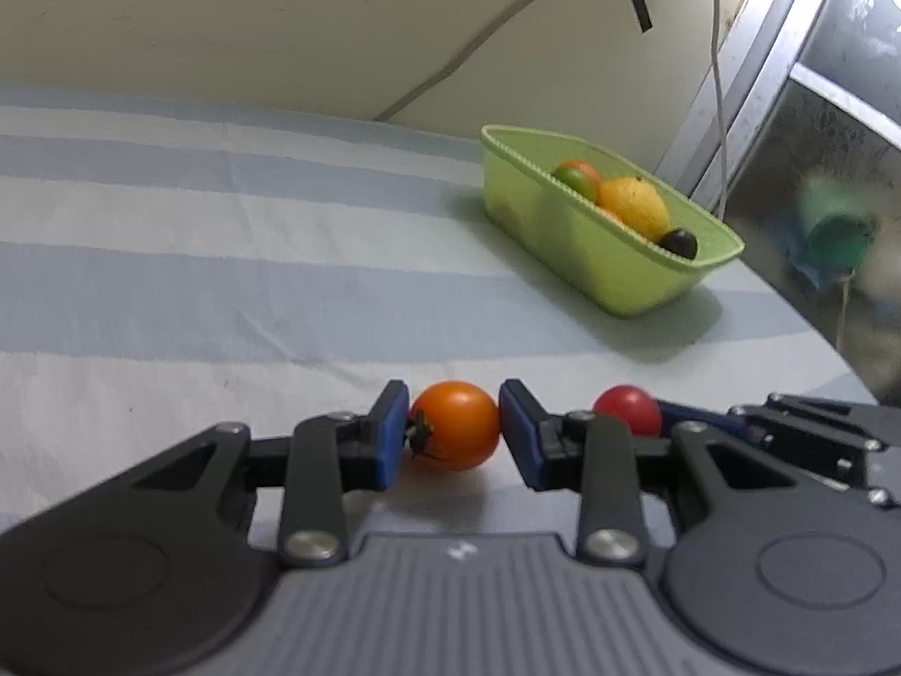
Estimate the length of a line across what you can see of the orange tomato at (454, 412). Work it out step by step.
Actual span ≈ 2.8 cm
Edge pixels: (454, 380), (454, 472)
Apparent span = 472 - 380 = 92 px
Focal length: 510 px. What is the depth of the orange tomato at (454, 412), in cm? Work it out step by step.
Distance from the camera = focal length × actual span / apparent span = 510 × 2.8 / 92 = 15.5 cm
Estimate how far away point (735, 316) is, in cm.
36.4
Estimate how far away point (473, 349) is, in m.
0.22
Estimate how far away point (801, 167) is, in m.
0.55
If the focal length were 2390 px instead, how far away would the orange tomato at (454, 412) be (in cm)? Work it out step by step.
Distance from the camera = focal length × actual span / apparent span = 2390 × 2.8 / 92 = 72.7 cm
